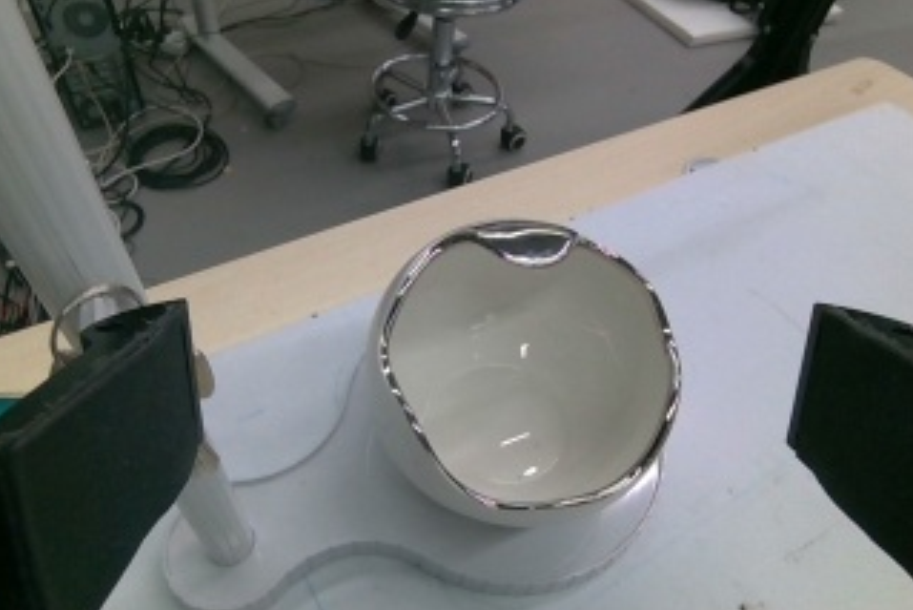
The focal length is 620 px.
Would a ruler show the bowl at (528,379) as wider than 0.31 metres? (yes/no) No
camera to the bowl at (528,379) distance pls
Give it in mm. Close to 325 millimetres.
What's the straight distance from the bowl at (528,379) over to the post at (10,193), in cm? Close to 25.8 centimetres.
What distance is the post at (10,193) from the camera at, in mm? I'd say 108 millimetres.
